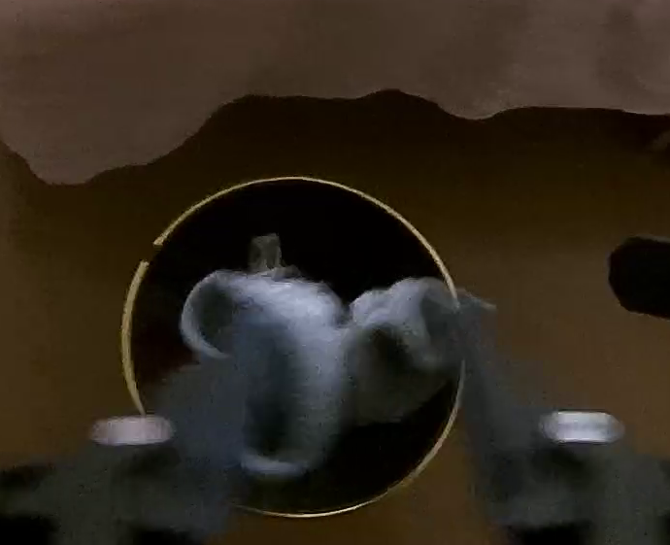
the spot at pixel x=452, y=454 depth from viewpoint: 67 cm.
depth of the spot at pixel x=90, y=119: 37 cm.
the spot at pixel x=531, y=527 distance to camera: 7 cm.
the spot at pixel x=414, y=527 range from camera: 64 cm.
the spot at pixel x=5, y=324 z distance from camera: 56 cm.
camera depth of the spot at pixel x=473, y=179: 75 cm.
the spot at pixel x=211, y=203 camera distance: 41 cm.
